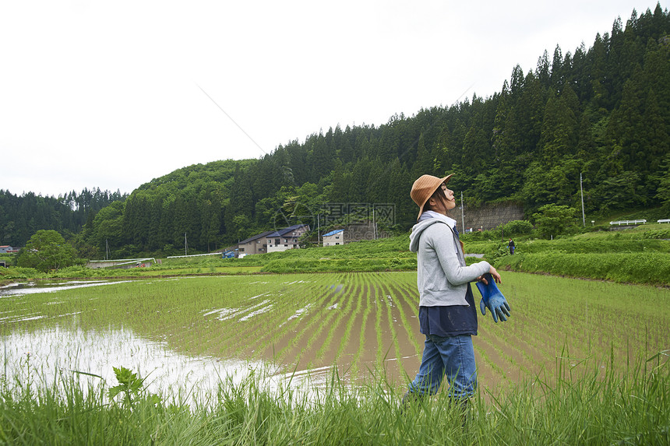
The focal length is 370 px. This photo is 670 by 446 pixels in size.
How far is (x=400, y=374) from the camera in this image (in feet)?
12.6

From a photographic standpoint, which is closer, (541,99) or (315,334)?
(315,334)

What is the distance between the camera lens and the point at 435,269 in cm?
211

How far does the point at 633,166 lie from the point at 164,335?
38163mm

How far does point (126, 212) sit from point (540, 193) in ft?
209

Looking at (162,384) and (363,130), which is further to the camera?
(363,130)

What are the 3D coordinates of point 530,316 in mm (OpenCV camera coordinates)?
(3687, 1759, 6887)

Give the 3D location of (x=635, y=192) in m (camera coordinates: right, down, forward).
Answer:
(24.23, -2.45, 29.53)

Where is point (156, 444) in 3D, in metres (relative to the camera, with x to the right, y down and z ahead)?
(-0.57, 0.71, 1.17)

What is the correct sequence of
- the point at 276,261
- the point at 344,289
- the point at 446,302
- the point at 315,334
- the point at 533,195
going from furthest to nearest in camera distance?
the point at 533,195 > the point at 276,261 > the point at 344,289 > the point at 315,334 > the point at 446,302

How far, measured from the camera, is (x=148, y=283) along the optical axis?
18641mm

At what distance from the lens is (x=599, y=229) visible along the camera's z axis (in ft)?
75.5

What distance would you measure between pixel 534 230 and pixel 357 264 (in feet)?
45.3

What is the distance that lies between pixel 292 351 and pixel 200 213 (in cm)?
6145

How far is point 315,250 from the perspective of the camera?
1515 inches

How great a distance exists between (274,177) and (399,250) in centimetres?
3725

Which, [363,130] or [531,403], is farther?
[363,130]

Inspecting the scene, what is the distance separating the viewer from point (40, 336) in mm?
6473

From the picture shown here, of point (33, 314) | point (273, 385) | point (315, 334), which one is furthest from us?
point (33, 314)

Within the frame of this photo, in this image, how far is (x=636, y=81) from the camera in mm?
33156

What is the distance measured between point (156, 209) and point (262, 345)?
66.7 m

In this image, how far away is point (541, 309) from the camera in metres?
7.47

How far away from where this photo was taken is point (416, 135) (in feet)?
163
